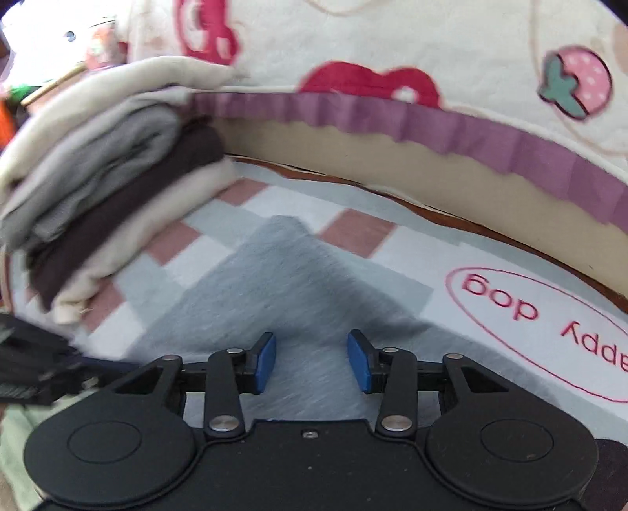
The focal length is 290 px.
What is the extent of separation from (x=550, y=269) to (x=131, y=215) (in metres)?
0.487

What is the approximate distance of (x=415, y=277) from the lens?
248 millimetres

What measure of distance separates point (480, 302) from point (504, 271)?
51mm

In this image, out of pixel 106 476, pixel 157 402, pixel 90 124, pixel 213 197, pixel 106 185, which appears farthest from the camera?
pixel 213 197

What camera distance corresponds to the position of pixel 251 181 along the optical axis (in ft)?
1.371

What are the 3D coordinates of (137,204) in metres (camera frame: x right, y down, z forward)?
(-0.219, -0.084, 0.316)

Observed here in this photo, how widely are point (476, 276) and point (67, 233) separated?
452 mm

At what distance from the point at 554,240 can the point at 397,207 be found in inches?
7.74

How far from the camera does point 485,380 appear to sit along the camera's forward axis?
71 mm

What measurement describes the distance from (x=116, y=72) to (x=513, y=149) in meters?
0.433

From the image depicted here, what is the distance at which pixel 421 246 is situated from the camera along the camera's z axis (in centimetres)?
27.5

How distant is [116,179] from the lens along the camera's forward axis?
0.931 ft

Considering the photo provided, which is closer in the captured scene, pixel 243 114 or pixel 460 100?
pixel 460 100

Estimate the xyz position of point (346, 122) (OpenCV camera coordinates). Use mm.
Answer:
(47, -196, 350)

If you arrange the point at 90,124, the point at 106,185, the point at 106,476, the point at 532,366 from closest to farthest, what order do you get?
the point at 106,476
the point at 532,366
the point at 90,124
the point at 106,185

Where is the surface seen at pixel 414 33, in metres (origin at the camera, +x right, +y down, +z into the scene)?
(0.107, -0.244, 0.211)

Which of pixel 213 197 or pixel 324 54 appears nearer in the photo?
pixel 324 54

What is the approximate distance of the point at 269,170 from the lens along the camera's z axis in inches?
17.03

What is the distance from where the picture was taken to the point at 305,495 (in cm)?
3.8

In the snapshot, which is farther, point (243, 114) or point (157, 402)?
point (243, 114)

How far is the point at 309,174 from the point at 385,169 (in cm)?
11.1

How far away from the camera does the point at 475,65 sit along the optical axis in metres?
0.195

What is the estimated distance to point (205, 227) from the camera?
351 mm
